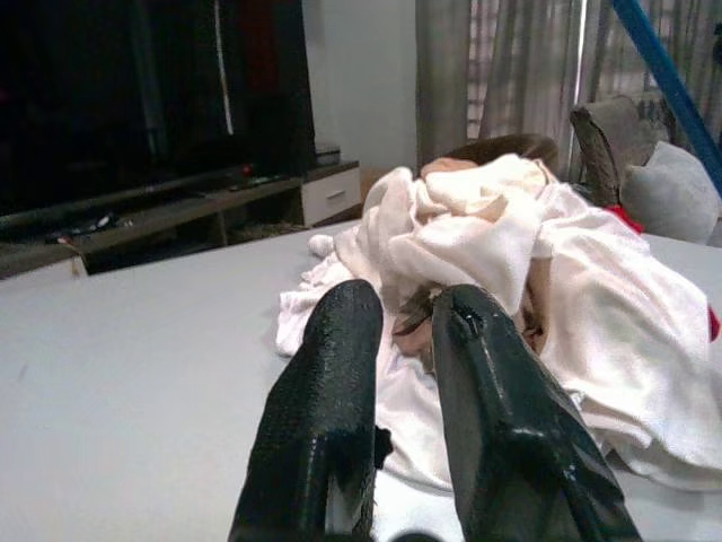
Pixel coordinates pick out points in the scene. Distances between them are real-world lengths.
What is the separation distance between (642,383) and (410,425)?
140 millimetres

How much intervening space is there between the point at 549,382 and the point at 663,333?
27.1 cm

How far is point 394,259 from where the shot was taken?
352 millimetres

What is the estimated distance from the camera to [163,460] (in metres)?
0.296

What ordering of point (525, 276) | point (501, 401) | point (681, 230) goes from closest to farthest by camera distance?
point (501, 401), point (525, 276), point (681, 230)

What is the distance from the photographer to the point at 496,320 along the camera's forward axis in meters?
0.080

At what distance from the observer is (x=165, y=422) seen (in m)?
0.334

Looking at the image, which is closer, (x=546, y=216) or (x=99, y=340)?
(x=546, y=216)

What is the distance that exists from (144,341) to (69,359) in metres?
0.069

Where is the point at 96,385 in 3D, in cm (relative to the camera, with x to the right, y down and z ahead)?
(-23.1, 10.0, 39.4)

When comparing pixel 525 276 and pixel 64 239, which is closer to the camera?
pixel 525 276

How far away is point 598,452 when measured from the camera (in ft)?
0.203

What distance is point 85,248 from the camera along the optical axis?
126.6 cm

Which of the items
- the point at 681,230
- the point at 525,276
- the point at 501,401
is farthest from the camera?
the point at 681,230

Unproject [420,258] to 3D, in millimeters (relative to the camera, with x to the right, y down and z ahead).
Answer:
(41, -8, 328)

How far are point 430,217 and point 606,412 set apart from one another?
24.3cm

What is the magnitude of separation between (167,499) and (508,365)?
26.6cm

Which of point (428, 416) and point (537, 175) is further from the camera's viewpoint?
point (537, 175)

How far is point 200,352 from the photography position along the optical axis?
43.6 cm

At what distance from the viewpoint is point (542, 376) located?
0.225 feet

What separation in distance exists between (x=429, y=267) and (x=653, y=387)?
0.497ft

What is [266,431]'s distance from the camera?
0.208 ft

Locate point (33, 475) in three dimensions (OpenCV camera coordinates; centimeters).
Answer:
(-21.1, 13.2, 29.1)
